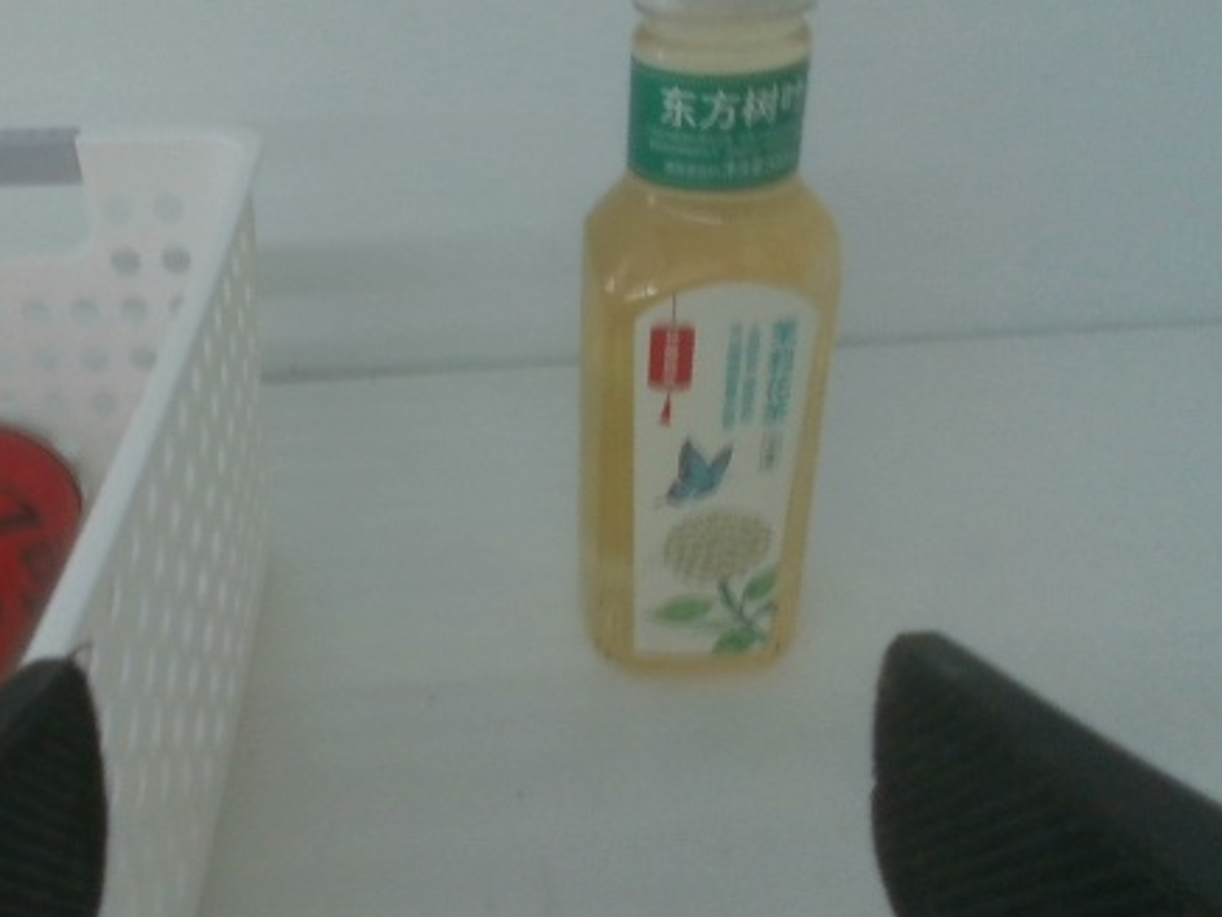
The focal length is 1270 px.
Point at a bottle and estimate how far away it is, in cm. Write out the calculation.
Location: (713, 248)
Endpoints: (583, 287), (835, 293)
Size in the image = √((835 − 583)² + (293 − 287)²) = 252 px
Real size ≈ 5.9 cm
Distance from the camera = focal length × real size / size in the image = 1270 × 5.9 / 252 = 29.7 cm
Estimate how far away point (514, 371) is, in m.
0.526
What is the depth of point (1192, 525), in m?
0.421
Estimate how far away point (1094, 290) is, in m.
0.513
